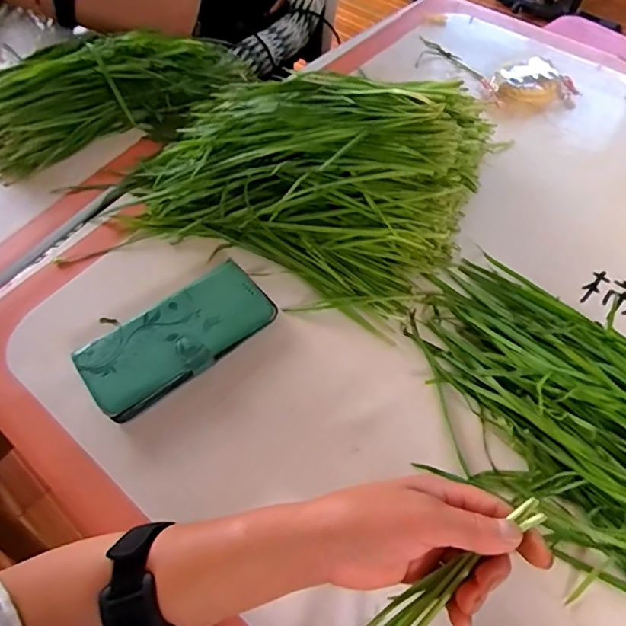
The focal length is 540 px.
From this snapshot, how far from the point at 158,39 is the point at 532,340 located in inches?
21.88

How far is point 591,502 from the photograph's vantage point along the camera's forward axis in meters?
0.378

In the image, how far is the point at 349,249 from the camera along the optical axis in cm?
47.4

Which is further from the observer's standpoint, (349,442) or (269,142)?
(269,142)

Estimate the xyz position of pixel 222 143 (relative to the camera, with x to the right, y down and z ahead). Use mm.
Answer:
(-87, -163, 517)

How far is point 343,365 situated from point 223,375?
10.0 centimetres

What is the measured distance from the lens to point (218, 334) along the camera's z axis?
1.498ft

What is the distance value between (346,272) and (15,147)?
385 millimetres

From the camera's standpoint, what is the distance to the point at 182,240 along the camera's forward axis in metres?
0.527

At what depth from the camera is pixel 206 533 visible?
1.076ft

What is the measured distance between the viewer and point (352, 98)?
1.524 feet

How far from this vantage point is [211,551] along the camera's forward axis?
0.316 metres

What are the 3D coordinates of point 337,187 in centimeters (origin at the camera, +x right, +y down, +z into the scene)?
(2.2, -10.9, 46.8)

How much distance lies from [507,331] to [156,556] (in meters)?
0.313

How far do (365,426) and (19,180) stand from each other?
0.457m

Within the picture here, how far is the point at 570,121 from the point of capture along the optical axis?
622 mm

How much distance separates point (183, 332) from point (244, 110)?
0.776ft

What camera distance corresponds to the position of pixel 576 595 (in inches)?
13.90

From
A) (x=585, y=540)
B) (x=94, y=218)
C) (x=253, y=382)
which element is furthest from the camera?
(x=94, y=218)

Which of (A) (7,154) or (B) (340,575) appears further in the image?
(A) (7,154)

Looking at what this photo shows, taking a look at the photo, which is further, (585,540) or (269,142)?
(269,142)

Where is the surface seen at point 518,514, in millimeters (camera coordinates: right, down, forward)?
(119, 117, 311)

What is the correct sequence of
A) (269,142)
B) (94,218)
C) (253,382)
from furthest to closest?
(94,218) → (269,142) → (253,382)
